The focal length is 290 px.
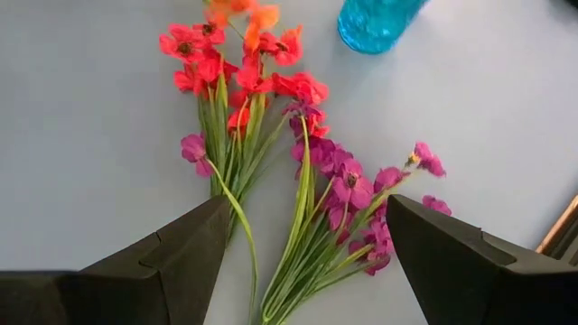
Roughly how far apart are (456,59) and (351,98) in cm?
11.6

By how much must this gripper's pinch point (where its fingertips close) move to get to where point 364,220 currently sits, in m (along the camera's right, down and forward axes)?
(0.033, 0.016, 0.058)

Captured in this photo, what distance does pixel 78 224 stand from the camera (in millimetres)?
247

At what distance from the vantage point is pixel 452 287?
0.239 feet

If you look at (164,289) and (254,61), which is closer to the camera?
(164,289)

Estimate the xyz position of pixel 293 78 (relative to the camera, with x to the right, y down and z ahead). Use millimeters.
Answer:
(5, -66, 236)

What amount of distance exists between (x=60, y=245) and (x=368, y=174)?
270 mm

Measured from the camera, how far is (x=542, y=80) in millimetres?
288

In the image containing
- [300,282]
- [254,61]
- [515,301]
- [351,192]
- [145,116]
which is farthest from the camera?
[145,116]

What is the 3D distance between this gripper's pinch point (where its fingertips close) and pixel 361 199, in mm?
42

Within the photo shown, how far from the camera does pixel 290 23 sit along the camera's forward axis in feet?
0.952

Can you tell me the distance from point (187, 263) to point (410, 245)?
6.6 cm

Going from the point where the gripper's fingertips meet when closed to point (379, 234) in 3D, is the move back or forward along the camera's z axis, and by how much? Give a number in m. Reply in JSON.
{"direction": "forward", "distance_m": 0.064}

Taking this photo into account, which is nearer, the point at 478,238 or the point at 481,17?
the point at 478,238

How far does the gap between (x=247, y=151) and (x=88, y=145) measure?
0.485 ft

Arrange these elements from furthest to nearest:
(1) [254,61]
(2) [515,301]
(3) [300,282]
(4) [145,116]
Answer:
(4) [145,116] > (1) [254,61] > (3) [300,282] > (2) [515,301]

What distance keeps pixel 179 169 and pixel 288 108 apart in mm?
111

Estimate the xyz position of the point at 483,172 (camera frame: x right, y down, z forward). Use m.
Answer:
(0.181, 0.012, 0.268)

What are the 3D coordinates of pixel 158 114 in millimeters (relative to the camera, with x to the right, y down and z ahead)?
(-118, -42, 267)

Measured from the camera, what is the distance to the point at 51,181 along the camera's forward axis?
25.2 cm

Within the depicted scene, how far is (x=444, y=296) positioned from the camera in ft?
0.248

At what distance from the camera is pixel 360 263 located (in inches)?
7.02

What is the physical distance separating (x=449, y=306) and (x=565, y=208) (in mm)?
285

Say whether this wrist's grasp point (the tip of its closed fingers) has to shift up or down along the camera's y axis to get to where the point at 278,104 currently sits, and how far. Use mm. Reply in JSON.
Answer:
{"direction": "up", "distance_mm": 70}

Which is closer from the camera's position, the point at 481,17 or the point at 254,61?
the point at 254,61

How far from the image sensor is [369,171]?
0.265 meters

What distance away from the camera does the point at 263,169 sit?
259mm
